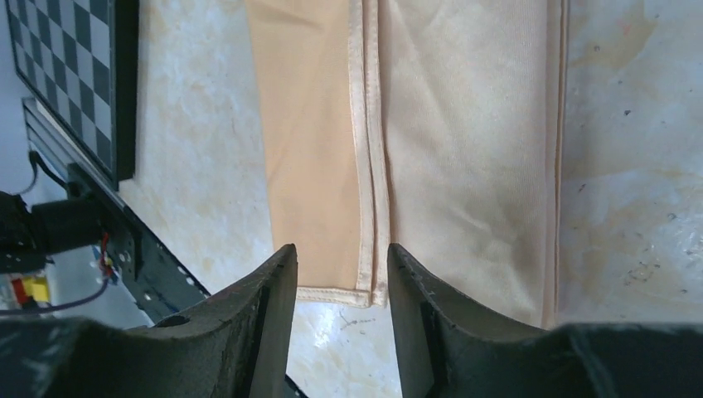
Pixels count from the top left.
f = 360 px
1. Please report the distance between the lens and the surface at (191, 205). In metres, please.
0.319 m.
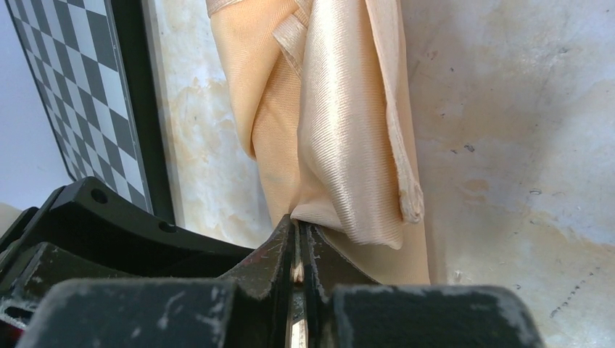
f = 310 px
2. Please report the distance between the lens and the surface at (527, 31). In metres, please.
0.081 m.
